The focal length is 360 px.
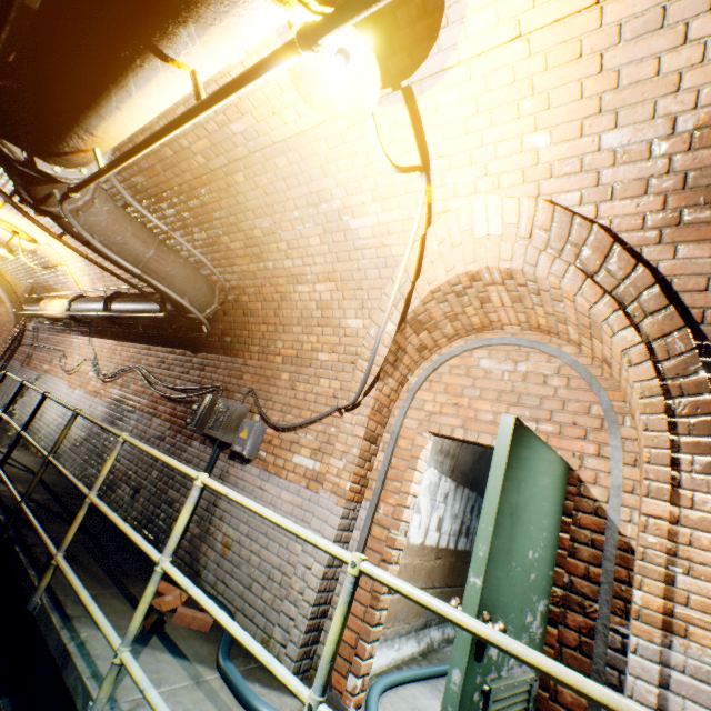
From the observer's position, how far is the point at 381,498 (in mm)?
3174

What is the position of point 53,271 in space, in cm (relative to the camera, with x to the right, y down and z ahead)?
(-734, -204, 866)

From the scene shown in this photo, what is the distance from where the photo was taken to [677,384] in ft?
6.71

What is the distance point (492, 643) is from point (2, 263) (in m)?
14.9

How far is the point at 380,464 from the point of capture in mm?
3303

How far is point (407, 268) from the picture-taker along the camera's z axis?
2979 millimetres

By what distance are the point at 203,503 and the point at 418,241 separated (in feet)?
12.3

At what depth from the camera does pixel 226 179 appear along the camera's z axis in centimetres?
361

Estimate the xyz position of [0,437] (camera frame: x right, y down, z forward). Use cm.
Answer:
(-887, 204, 888)

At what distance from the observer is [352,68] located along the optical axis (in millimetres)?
1807

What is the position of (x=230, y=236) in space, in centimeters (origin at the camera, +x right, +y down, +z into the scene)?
(-148, -142, 421)

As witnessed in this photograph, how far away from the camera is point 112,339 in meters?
7.50

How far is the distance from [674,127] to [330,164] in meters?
2.18

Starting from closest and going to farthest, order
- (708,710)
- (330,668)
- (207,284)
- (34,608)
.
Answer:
(330,668) → (708,710) → (34,608) → (207,284)

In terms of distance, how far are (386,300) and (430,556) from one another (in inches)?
124

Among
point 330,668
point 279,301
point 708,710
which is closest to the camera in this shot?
point 330,668

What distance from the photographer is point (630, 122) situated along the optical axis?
1872mm

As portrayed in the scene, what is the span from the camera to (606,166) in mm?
2027

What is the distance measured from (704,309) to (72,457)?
8.73m

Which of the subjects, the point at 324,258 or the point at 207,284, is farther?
the point at 207,284

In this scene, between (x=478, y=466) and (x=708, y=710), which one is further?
(x=478, y=466)

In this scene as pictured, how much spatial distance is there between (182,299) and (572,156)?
11.1 ft
